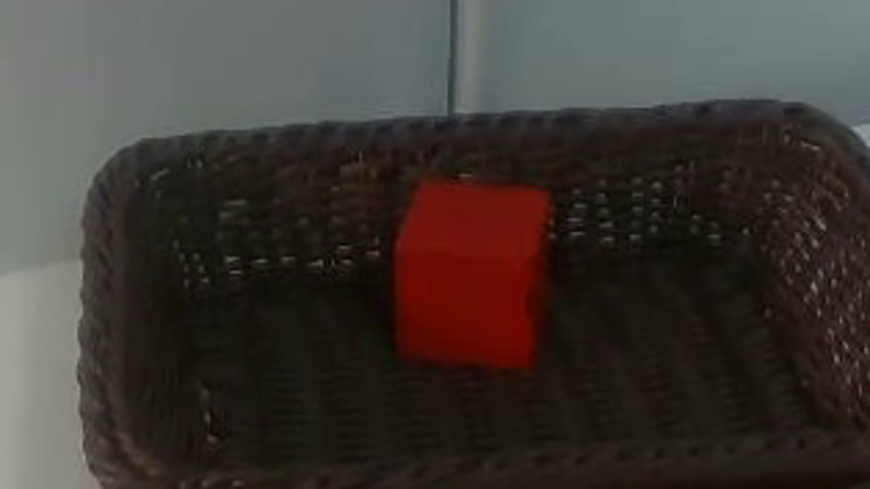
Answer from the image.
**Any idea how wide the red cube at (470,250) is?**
Something like 5.3 cm.

